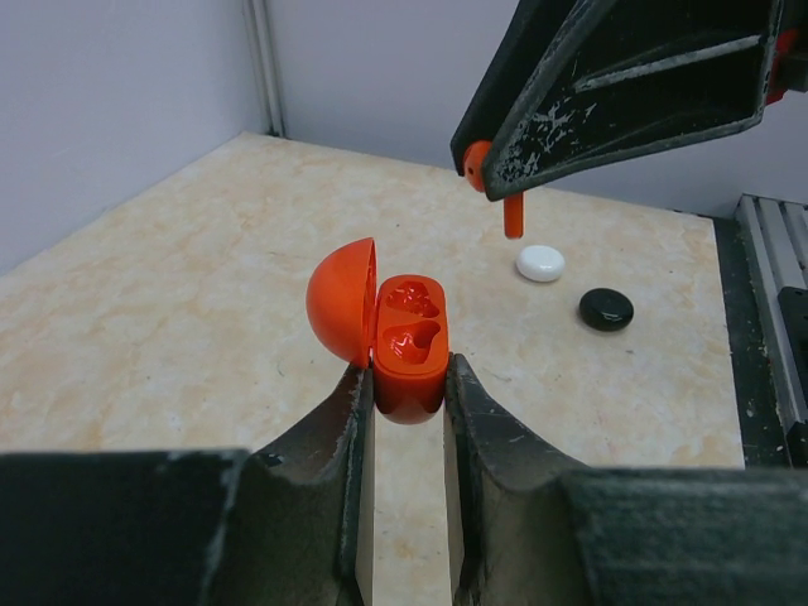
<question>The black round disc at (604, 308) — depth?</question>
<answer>45.3 cm</answer>
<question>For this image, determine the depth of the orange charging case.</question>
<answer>13.8 cm</answer>
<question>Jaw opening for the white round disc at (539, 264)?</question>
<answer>4.7 cm</answer>
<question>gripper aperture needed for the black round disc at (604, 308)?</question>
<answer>4.7 cm</answer>
